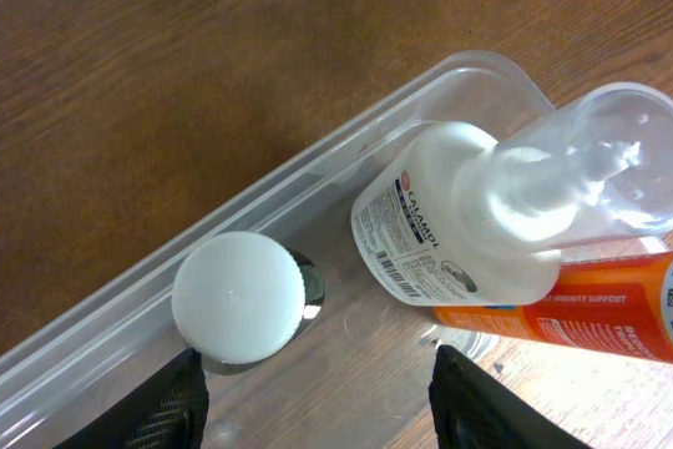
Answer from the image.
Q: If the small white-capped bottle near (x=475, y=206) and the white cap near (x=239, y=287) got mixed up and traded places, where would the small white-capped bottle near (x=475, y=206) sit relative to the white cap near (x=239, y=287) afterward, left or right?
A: Left.
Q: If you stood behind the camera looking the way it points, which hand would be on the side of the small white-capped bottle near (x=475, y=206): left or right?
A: Right.
